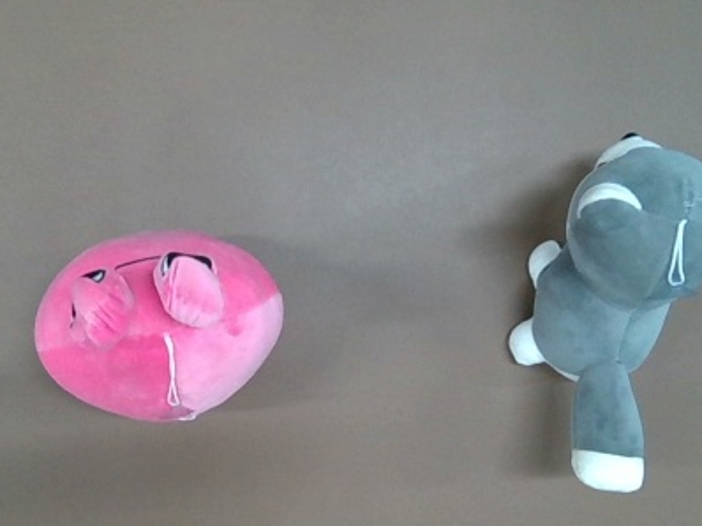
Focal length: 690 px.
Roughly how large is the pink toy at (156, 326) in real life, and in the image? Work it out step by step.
Actual size ≈ 18.4 cm
Edges: (36, 326), (281, 326)
Apparent size = 281 − 36 = 245 px
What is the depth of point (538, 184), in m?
0.611
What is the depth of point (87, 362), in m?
0.480
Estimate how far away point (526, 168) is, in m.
0.610
